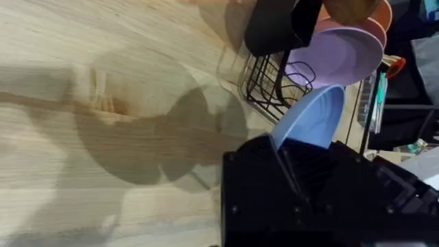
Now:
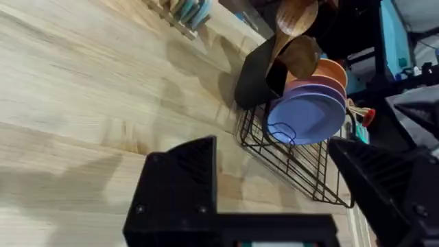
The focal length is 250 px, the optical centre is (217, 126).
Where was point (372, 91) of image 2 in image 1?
[398, 31]
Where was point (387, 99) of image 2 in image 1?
[413, 42]
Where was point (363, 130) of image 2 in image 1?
[383, 81]
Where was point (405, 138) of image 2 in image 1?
[417, 86]
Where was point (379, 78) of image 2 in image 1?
[411, 17]
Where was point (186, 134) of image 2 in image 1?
[179, 87]
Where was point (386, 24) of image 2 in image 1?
out of view
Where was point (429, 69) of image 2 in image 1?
out of view
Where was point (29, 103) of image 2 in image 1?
out of view
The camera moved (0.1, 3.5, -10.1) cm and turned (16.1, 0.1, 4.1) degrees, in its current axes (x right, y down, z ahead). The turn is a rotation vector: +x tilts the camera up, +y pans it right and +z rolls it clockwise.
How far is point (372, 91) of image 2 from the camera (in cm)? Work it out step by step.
Match in image 1: (398, 31)
Lens distortion: small
With the camera's turn undone = (398, 31) rotated by (-16.1, -0.1, -4.1) degrees = (381, 94)
Parallax in x = 381 − 372 = 9 px, too small to triangulate
Depth ≈ 184.5 cm
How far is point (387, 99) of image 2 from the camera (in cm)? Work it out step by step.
Match in image 1: (413, 42)
Lens distortion: small
With the camera's turn undone = (413, 42) rotated by (-16.1, -0.1, -4.1) degrees = (397, 102)
Parallax in x = 397 − 387 = 10 px
Pixels from centre = 397 − 217 = 180 px
Depth = (focal length × move right − pixels from centre × move ahead) ÷ parallax = (250 × 0.1 − 180 × (-10.1)) ÷ 10 = (25 − (-1818)) ÷ 10 = 1843 ÷ 10 = 184.3 cm
